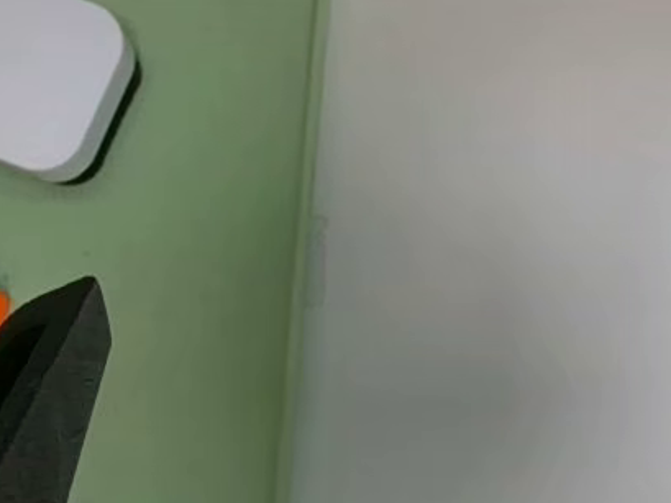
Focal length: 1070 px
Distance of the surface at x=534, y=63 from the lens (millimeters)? Approx. 359 mm.
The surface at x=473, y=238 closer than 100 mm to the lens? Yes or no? No.
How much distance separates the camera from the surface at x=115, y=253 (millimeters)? Approx. 369 mm.
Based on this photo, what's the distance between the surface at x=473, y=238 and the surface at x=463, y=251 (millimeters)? Approx. 5 mm.
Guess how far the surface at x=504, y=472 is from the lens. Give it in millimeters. Approx. 319 mm.
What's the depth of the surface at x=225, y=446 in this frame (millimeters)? Approx. 340 mm.
